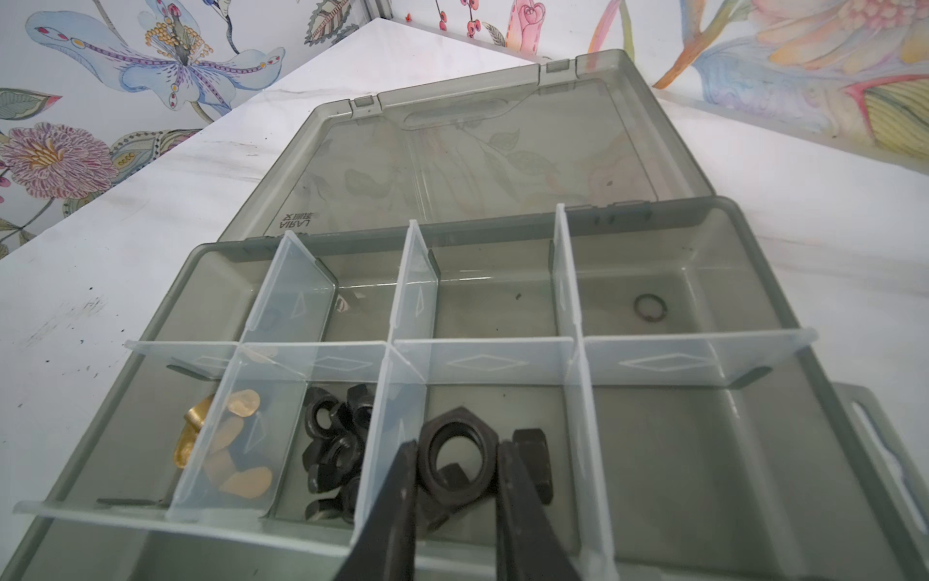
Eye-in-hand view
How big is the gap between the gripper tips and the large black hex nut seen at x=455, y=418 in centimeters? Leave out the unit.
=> 1.1
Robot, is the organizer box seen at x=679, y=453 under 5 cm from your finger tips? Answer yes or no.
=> no
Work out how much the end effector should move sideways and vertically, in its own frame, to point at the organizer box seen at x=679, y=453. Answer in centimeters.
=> right: 9.9 / down: 3.9
